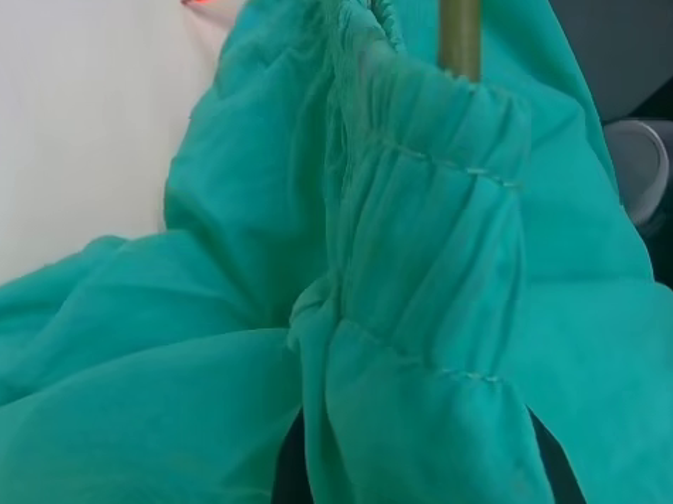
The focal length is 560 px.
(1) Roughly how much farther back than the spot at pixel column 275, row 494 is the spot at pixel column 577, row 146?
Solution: By about 9.1 centimeters.
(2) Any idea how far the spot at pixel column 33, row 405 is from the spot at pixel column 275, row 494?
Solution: Roughly 8.5 centimeters in a straight line.
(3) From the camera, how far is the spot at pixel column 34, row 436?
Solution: It's roughly 11.7 centimeters from the lens.
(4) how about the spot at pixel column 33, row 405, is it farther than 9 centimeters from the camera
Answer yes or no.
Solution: yes
